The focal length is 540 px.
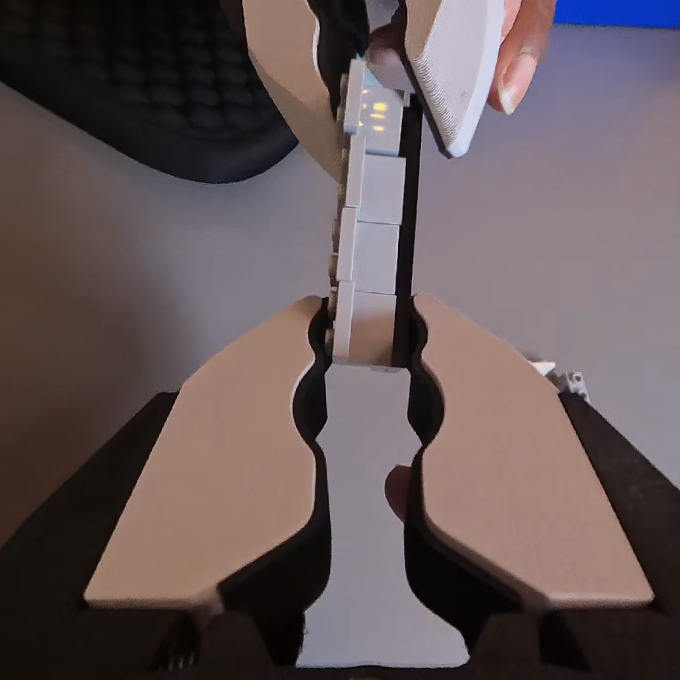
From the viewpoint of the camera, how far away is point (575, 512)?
0.072 meters

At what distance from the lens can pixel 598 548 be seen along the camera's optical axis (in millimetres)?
67

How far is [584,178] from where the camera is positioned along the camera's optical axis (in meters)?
0.319

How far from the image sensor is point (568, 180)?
0.316 meters

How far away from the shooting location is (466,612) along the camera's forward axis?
7.1cm

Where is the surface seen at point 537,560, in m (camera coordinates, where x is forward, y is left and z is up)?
(0.066, -0.025, -0.028)

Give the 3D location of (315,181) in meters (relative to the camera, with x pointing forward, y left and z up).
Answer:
(0.278, 0.012, 0.082)

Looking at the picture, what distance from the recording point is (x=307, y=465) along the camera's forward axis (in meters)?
0.081

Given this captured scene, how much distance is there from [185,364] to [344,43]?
131mm

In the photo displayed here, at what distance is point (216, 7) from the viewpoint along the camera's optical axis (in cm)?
30.0

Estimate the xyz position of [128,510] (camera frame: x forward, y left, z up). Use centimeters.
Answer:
(7.6, 2.9, -2.3)

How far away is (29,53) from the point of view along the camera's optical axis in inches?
10.14

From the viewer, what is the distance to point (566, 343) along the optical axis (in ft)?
0.844
